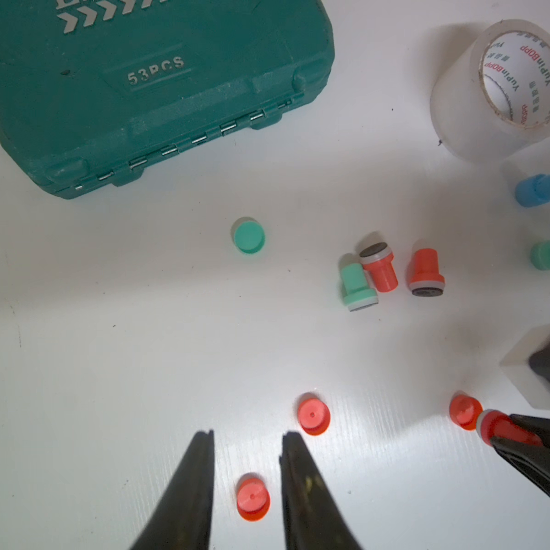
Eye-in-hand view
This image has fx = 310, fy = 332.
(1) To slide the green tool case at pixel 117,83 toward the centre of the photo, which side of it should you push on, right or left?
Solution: Left
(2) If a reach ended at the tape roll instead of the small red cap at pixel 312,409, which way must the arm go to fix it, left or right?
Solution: Left
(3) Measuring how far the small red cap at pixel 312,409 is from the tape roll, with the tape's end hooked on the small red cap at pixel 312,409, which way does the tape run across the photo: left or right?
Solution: Right
